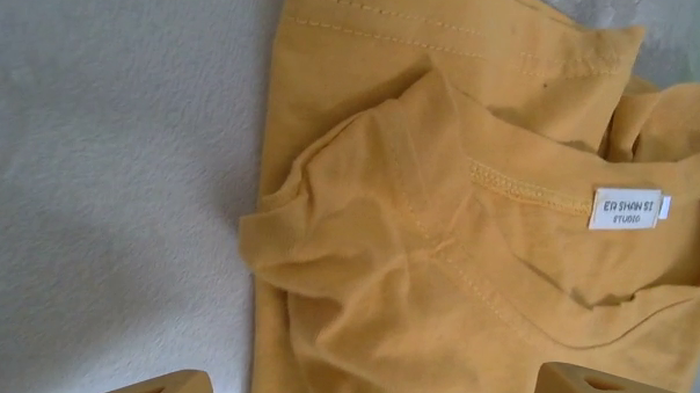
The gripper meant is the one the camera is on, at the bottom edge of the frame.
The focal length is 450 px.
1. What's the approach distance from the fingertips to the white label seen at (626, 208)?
Roughly 10.1 centimeters.
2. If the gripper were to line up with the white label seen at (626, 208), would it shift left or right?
That's right.
